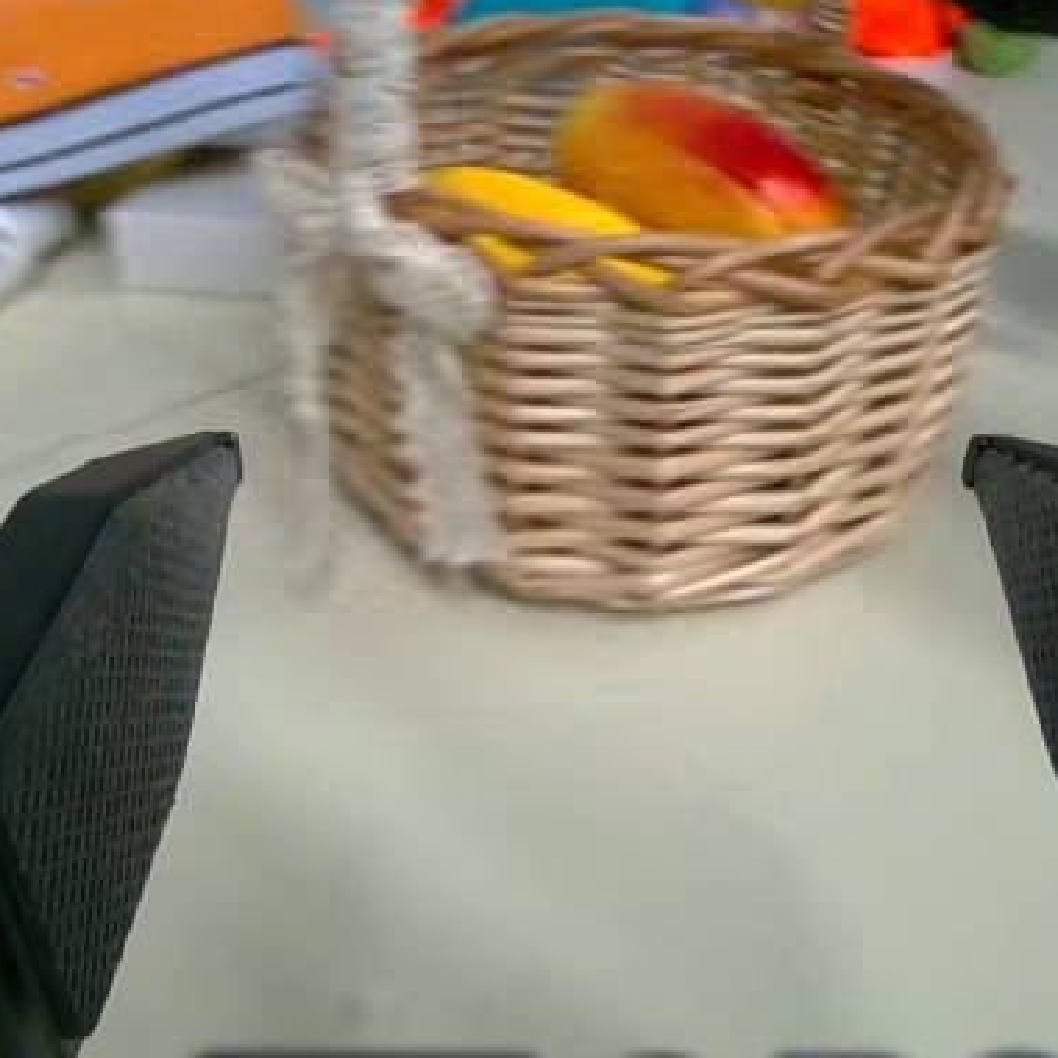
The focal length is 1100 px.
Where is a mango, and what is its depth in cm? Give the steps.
Pixel: (669, 154)
Opposite edges: (554, 146), (821, 171)
Apparent size = √((821 - 554)² + (171 - 146)²) = 268 px
True size ≈ 8.0 cm
Depth = focal length × true size / apparent size = 1100 × 8.0 / 268 = 32.8 cm
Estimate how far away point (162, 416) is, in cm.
35.5
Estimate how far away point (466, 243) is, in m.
0.234
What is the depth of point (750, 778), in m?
0.233
